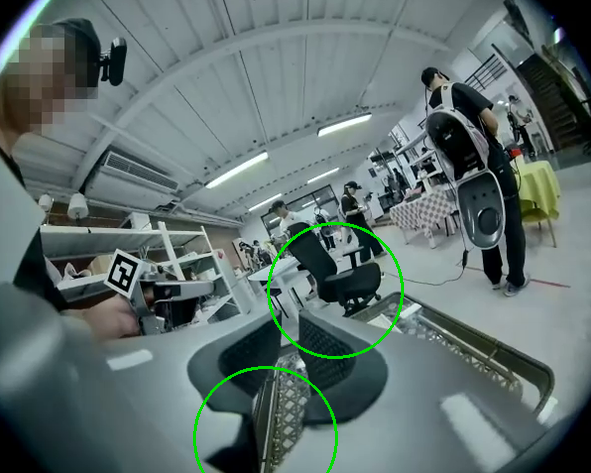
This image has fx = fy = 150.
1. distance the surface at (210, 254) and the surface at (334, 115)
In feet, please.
11.7 feet
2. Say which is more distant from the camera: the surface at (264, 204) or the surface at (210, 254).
The surface at (264, 204)
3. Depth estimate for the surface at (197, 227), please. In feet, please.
11.3 feet
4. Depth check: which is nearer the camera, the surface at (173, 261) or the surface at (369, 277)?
The surface at (369, 277)
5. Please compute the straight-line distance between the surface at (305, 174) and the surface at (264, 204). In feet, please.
5.3 feet
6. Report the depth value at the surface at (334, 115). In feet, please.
8.0 feet
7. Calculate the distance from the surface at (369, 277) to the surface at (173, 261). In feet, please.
7.1 feet
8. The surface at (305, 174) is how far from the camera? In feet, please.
14.3 feet
